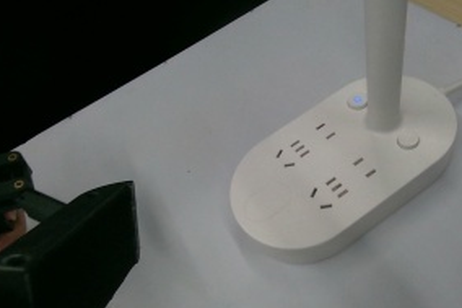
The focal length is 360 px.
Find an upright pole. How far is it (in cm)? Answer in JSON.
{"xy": [386, 44], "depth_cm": 19.7}
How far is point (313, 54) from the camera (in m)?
0.372
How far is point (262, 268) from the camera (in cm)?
25.5
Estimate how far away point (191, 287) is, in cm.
26.0
